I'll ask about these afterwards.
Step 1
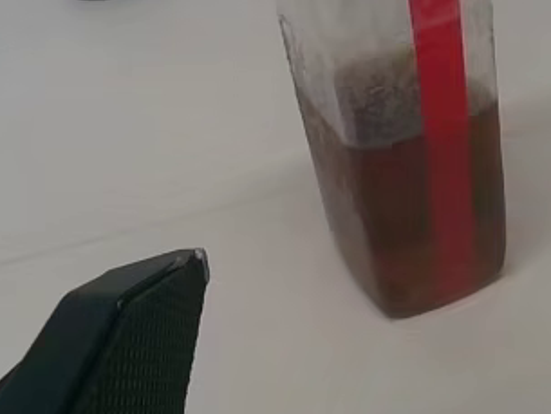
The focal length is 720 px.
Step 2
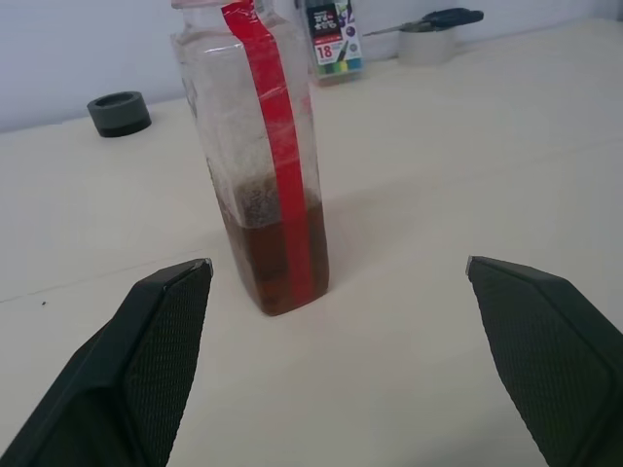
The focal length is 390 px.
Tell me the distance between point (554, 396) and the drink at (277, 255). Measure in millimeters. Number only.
133
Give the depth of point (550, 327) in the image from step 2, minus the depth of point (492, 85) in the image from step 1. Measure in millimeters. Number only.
-100
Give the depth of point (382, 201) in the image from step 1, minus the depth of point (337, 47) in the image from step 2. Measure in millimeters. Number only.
-330
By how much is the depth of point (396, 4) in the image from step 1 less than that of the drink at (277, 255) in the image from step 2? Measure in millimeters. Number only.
33
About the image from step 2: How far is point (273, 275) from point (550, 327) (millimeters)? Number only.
136
